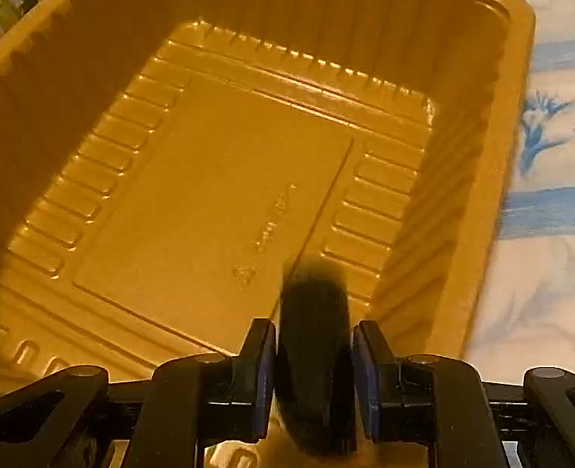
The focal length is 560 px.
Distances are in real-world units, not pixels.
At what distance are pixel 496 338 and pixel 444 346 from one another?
0.05 meters

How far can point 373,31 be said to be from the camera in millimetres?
291

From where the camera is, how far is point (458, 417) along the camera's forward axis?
0.248 ft

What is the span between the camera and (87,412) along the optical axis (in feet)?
0.26

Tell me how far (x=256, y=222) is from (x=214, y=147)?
0.158ft

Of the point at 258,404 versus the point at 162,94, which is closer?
the point at 258,404

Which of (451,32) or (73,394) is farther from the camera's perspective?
(451,32)

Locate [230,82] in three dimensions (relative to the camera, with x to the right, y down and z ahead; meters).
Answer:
(-0.031, -0.082, 0.302)

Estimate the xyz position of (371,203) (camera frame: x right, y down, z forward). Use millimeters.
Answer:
(39, -14, 263)

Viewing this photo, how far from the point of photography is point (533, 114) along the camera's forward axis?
26.3cm

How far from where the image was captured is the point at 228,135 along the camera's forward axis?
283 millimetres

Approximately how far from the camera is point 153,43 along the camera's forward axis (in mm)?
306

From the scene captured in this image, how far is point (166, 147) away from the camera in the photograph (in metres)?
0.28

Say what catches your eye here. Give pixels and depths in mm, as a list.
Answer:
- yellow tray (194, 158): 275 mm

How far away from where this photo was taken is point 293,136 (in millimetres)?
283

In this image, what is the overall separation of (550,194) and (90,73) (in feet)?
0.75

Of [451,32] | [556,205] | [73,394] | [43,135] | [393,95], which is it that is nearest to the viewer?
[73,394]

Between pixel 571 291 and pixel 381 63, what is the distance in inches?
6.47
